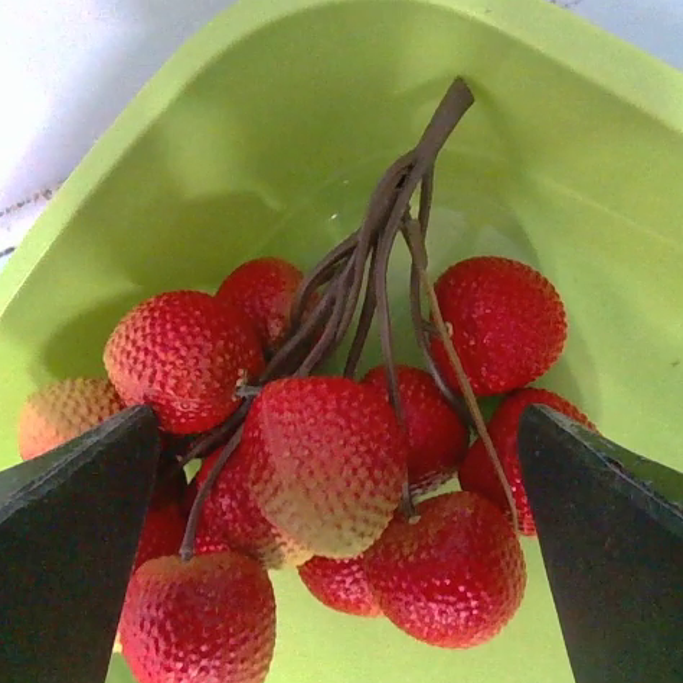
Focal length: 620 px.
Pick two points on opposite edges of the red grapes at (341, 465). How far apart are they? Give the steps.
Actual span ≈ 11.1 cm
Edges: (243, 263), (430, 645)
Span in pixels = √((430 - 243)² + (645 - 263)²) = 425 px
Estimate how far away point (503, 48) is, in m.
0.117
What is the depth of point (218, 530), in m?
0.146
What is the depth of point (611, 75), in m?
0.107
